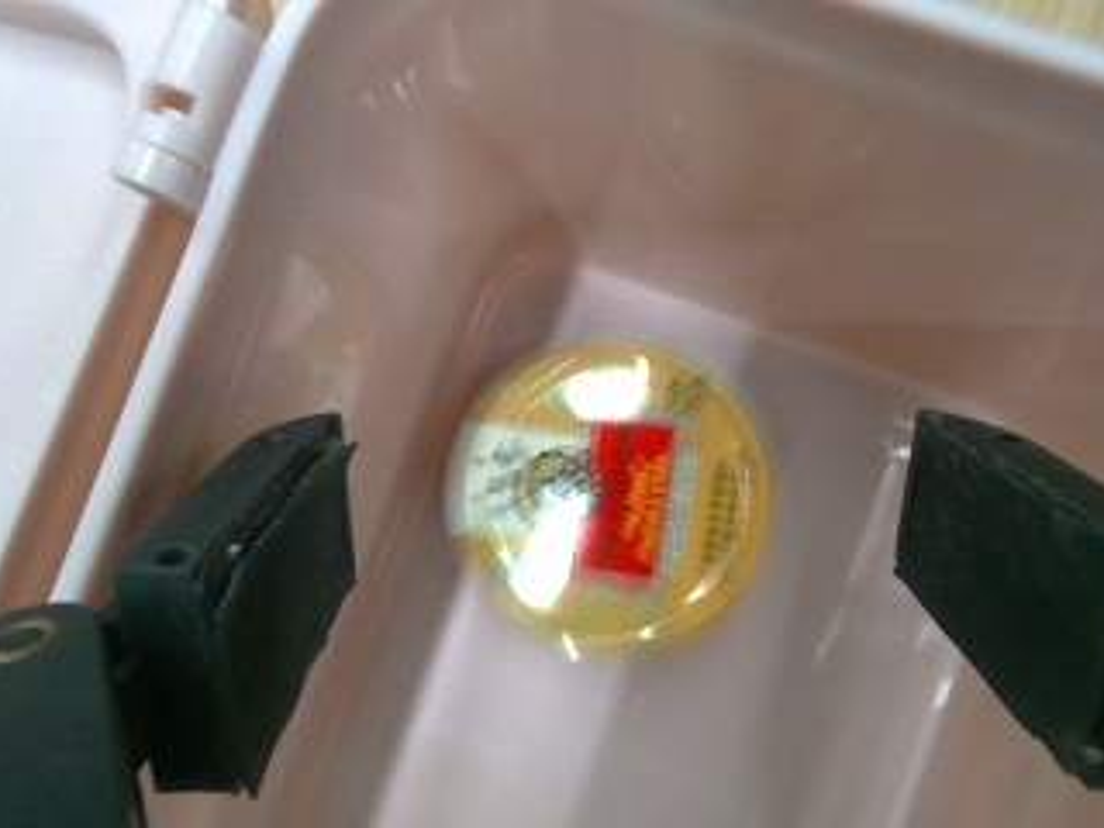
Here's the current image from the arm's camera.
From the lens, the round gold tin is about 6.5 inches away.
To grasp the round gold tin, the gripper must open about 2.5 inches.
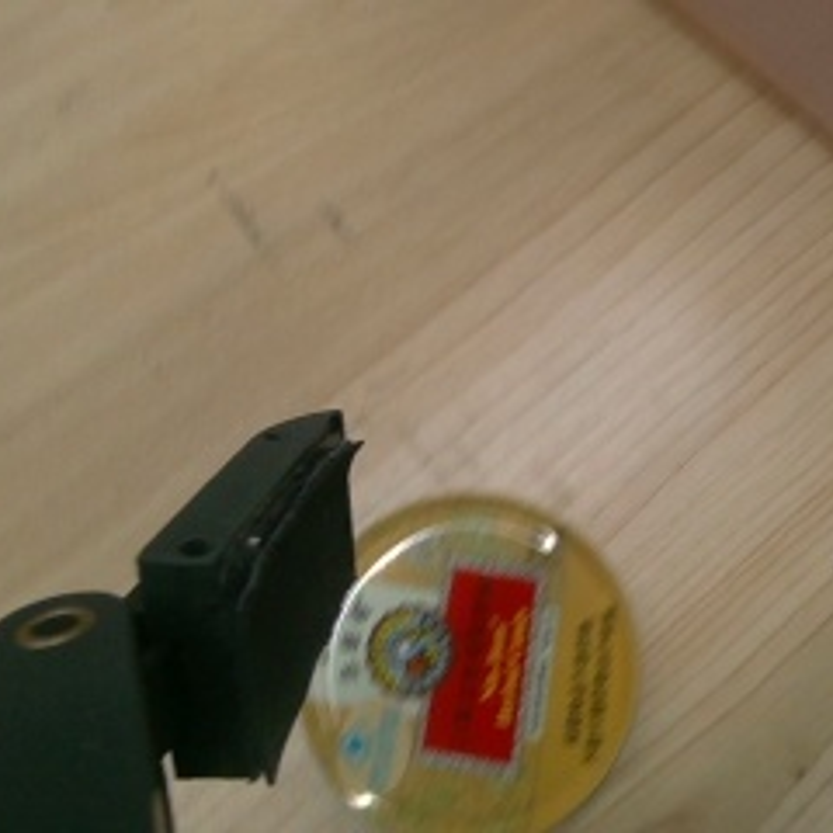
From the lens, the red label is about 5.8 inches away.
To grasp the red label, the gripper must open about 0.6 inches.
